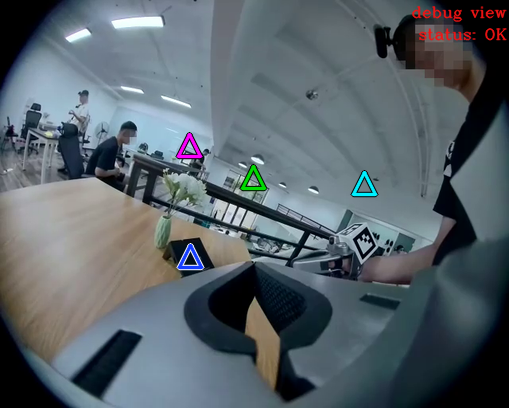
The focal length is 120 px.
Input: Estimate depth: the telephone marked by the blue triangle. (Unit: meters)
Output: Around 0.34m.
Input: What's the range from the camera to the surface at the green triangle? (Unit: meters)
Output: Around 6.43m.
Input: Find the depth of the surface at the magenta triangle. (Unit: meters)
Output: Around 4.34m.
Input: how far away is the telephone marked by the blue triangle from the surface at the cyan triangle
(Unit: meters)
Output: Around 6.43m.
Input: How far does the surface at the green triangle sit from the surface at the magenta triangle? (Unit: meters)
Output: Around 3.48m.
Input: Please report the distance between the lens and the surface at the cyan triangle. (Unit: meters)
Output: Around 4.15m.
